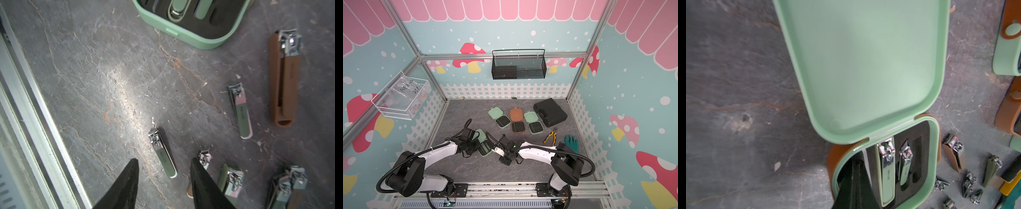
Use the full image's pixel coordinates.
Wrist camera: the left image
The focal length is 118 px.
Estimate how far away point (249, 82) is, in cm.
12.6
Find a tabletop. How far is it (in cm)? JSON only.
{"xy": [86, 72], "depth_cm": 14.0}
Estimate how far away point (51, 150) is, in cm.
15.1
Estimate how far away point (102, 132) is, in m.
0.143
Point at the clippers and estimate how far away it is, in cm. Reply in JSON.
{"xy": [162, 152], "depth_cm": 12.7}
